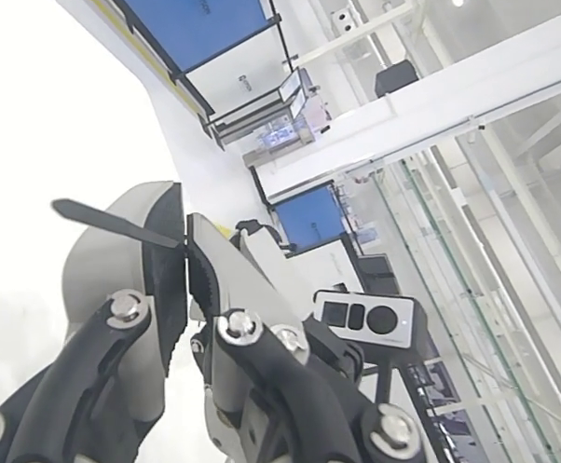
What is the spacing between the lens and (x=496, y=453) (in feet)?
16.62

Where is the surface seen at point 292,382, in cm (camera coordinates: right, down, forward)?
(0.1, 2.7, 8.2)

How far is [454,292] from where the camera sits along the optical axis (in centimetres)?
516.2

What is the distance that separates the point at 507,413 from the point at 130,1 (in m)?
5.27

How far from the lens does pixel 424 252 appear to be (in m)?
5.16

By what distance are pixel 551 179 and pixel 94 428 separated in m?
5.29

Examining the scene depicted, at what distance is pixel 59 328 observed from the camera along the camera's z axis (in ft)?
0.91

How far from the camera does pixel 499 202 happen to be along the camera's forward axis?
15.824 feet

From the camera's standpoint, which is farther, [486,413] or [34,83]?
[486,413]

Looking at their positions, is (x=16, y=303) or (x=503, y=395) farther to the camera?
(x=503, y=395)

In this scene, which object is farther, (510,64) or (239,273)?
(510,64)

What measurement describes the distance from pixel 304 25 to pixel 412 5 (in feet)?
3.35

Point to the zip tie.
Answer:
(113, 224)

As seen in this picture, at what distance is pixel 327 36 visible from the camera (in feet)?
15.09

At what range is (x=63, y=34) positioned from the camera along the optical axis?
16.24 inches

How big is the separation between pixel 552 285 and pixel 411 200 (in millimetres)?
1433

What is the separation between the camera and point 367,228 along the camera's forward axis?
484.3 centimetres

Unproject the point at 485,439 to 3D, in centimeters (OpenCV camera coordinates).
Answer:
(191.1, 204.9, 505.9)
